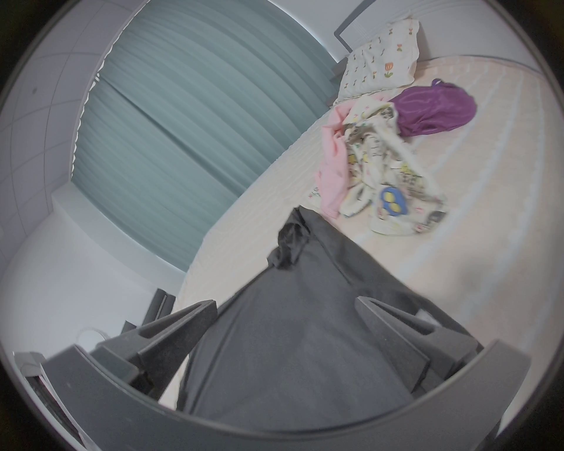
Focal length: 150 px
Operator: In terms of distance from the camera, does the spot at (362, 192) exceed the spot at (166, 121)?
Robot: No
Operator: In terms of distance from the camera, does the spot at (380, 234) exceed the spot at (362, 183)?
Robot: No
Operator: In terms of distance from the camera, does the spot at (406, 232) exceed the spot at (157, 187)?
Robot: No
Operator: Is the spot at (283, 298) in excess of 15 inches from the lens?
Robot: No
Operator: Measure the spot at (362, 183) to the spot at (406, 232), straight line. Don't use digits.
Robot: Five inches
